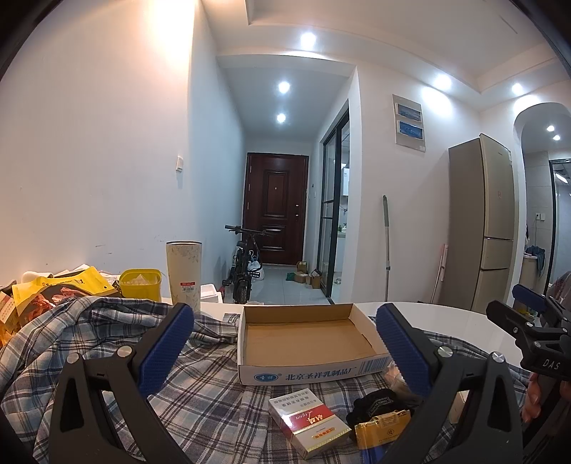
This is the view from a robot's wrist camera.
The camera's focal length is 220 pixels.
Query: Checking: how far is the red-and-white cigarette pack seen at (309,425) from my camera right now (cm)?
Result: 17 cm.
Query: Which one is closer up, the open shallow cardboard box seen at (307,339) or pixel (194,97)?
Result: The open shallow cardboard box seen at (307,339).
Query: Depth of the bicycle seen at (246,264) from the viewer (cm)?
Result: 255 cm.
Query: Please report the distance between the lens and the tall cream tumbler seen at (184,273). I need it in cm.
Result: 42 cm.
